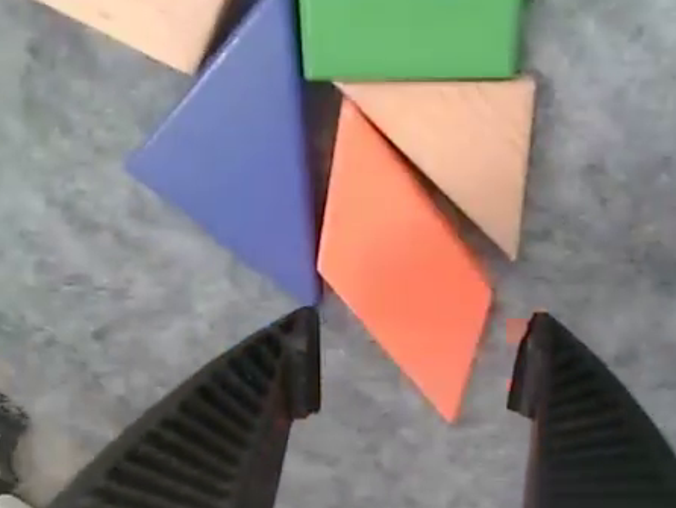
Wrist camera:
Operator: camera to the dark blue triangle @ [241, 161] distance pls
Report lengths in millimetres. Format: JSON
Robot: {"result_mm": 121}
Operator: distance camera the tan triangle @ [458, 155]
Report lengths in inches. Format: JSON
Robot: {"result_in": 4.7}
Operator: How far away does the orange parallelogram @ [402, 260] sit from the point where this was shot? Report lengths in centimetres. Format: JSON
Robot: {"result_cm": 12.9}
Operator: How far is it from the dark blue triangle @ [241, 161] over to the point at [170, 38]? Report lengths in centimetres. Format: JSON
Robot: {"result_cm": 2.4}
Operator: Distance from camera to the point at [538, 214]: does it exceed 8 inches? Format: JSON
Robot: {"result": false}
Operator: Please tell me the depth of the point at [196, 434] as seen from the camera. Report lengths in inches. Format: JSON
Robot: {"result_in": 3.7}
